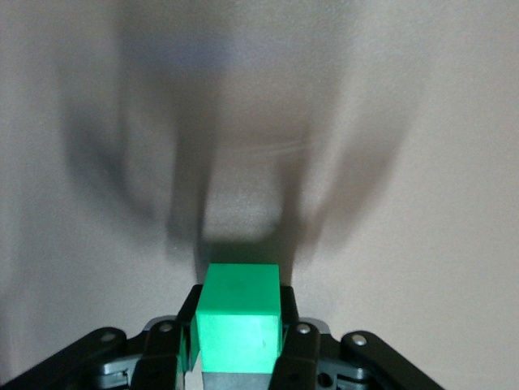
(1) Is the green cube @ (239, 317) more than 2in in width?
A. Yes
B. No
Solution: B
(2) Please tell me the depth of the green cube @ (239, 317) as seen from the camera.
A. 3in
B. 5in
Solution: B
